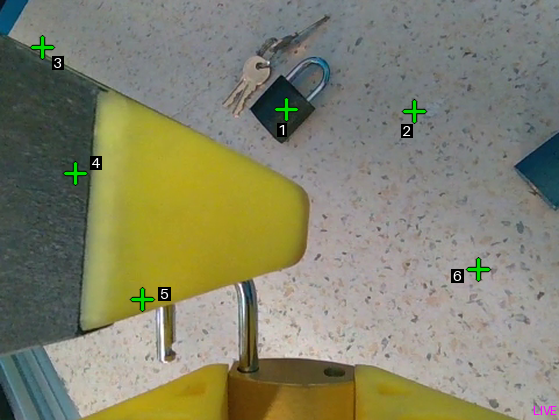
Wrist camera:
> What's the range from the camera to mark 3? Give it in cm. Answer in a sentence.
Mark 3 appears at a camera distance of 45 cm.
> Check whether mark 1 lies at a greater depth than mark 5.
yes
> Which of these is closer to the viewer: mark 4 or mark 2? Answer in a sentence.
Comparing how far mark 4 and mark 2 are from the camera, the nearer is mark 4.
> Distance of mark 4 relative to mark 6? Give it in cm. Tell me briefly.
Straight-line distance, mark 6 to mark 4: 18 cm.
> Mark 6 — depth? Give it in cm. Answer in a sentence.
In camera coordinates, mark 6 has a depth of 20 cm.
